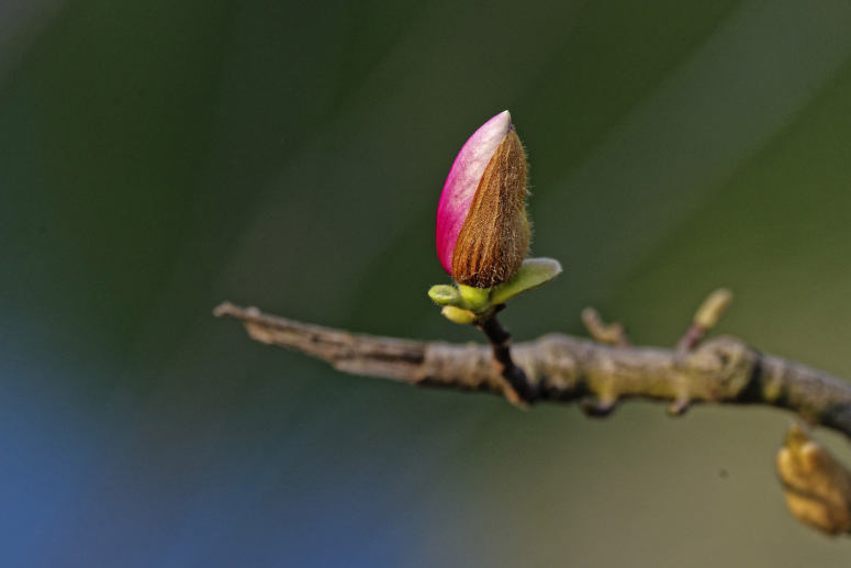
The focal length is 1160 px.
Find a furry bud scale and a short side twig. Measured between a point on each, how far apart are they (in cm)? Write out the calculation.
Furry bud scale: at (484, 208), depth ~ 20.3 cm
Short side twig: at (506, 363), depth ~ 23.2 cm
Gap in the image plane ~ 3.0 cm
Depth gap = 23.2 - 20.3 = 2.9 cm
Straight-line distance = sqrt(gap in the image plane**2 + depth gap**2) = sqrt(3.0**2 + 2.9**2) = 4.2 cm
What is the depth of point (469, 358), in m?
0.257
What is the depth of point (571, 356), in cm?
27.0
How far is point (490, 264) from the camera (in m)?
0.208
